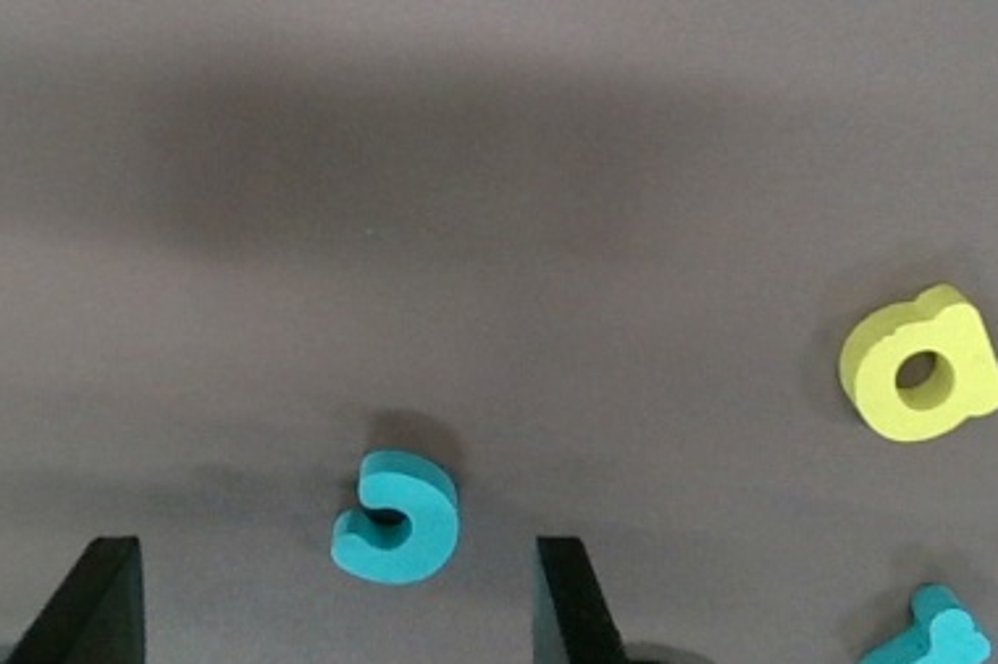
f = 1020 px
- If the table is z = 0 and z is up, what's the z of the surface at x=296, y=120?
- 0 mm
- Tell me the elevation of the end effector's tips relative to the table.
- 27 mm
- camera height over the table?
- 161 mm
